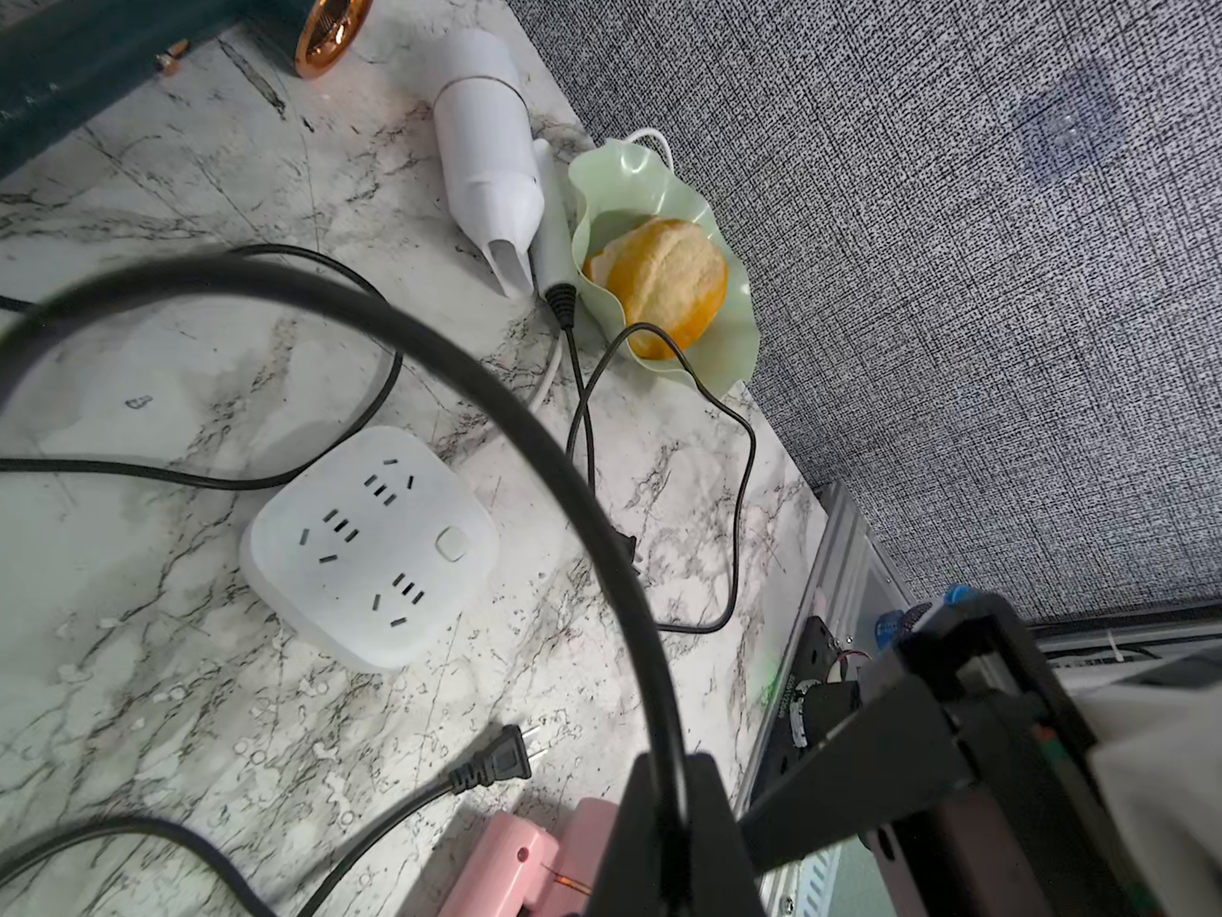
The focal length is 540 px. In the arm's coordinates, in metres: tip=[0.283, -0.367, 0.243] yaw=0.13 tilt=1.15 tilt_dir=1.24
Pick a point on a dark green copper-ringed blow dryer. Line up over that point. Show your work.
Dark green copper-ringed blow dryer: at (122, 44)
Where the gripper would land: (299, 781)
Gap right in the picture ≈ -0.154 m
Gap up in the picture ≈ 0.273 m
Picture right, in the arm's axes = (cos(yaw), sin(yaw)) = (cos(0.13), sin(0.13)) = (0.992, 0.130)
Picture up, in the arm's axes = (-sin(yaw), cos(yaw)) = (-0.130, 0.992)
Move = gap right × picture right + gap up × picture up = -0.154 × (0.992, 0.130) + 0.273 × (-0.130, 0.992) = (-0.188, 0.251) m
Goal = tip + move = (0.283, -0.367) + (-0.188, 0.251) = (0.095, -0.116) m
Length of the move = √((-0.188)² + 0.251²) = 0.314 m
Lined up already (within 0.02 m)? 0.314 ≥ 0.02, so no
